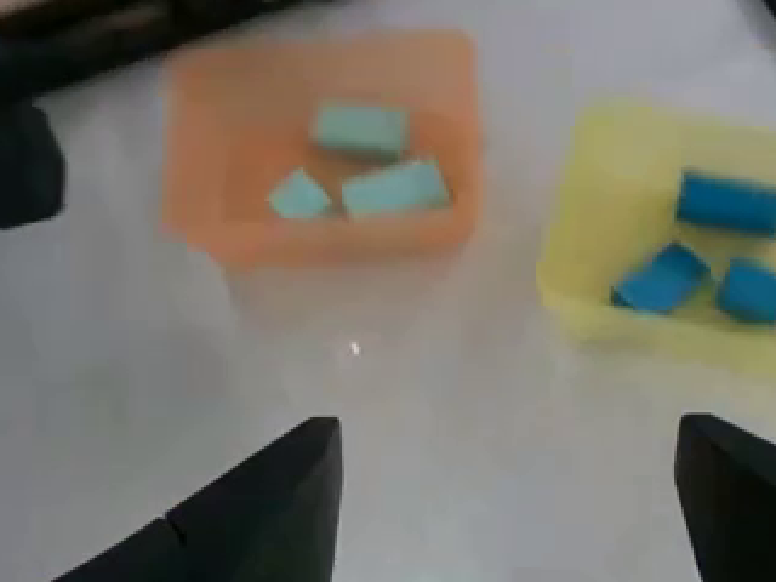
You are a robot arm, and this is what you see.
sideways move to the dark blue block located at (726, 204): right 14.8 centimeters
L/R offset to the light teal block located at (401, 187): left 4.4 centimeters
